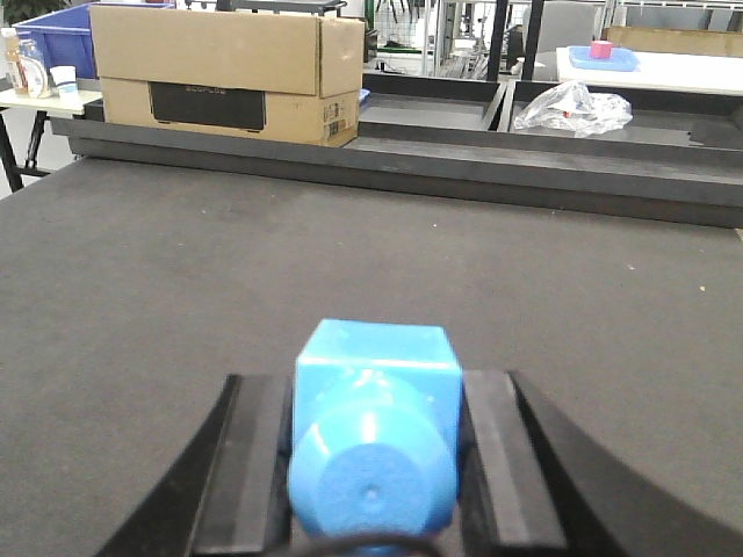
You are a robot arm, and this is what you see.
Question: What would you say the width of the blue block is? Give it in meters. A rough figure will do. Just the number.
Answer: 0.03

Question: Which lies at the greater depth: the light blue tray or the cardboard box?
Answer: light blue tray

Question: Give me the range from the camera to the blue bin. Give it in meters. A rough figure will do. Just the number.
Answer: 1.74

